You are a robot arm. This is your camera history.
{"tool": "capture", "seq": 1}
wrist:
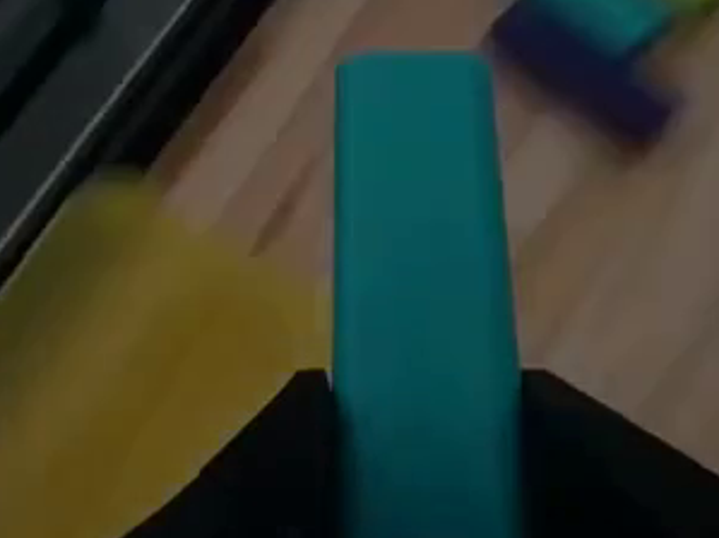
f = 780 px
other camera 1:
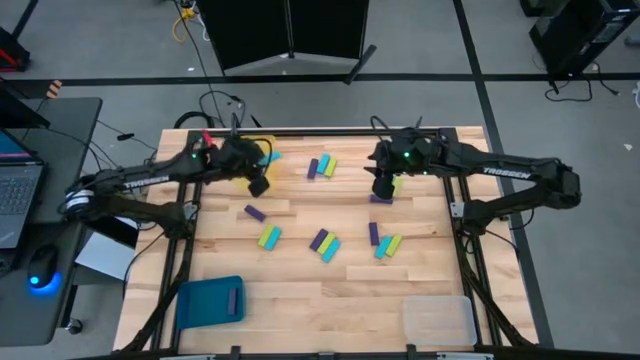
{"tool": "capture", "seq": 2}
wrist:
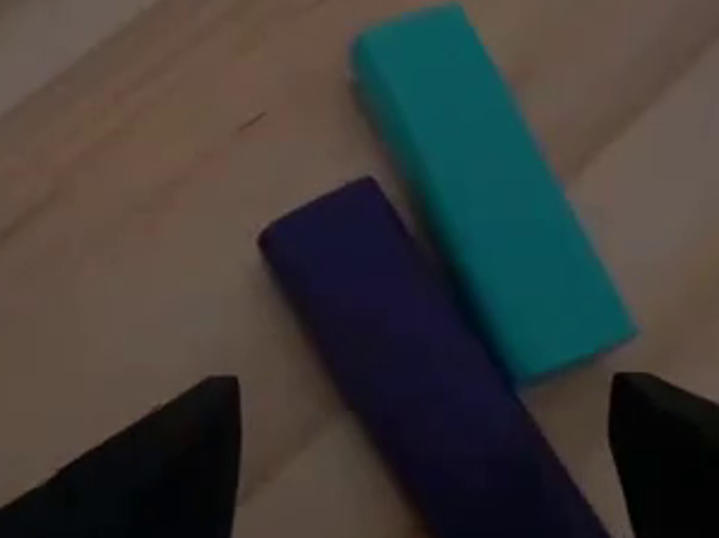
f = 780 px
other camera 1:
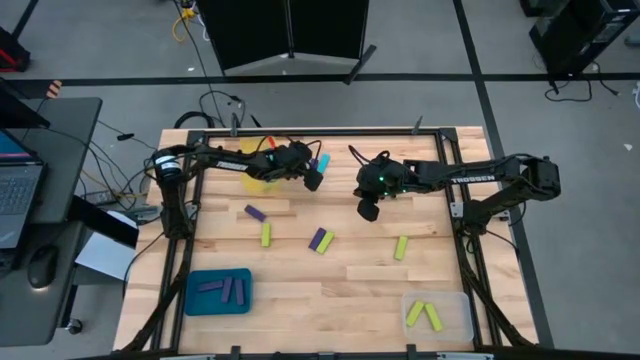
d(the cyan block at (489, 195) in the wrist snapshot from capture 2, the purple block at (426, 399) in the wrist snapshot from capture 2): 0.038 m.
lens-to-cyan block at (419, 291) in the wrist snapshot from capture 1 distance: 0.098 m.
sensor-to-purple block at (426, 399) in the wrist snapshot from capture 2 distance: 0.123 m.
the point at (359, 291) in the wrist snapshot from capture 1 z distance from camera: 0.099 m.
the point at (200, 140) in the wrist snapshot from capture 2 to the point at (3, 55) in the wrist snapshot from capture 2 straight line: 0.045 m.
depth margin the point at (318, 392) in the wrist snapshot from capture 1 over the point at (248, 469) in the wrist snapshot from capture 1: 0.022 m.
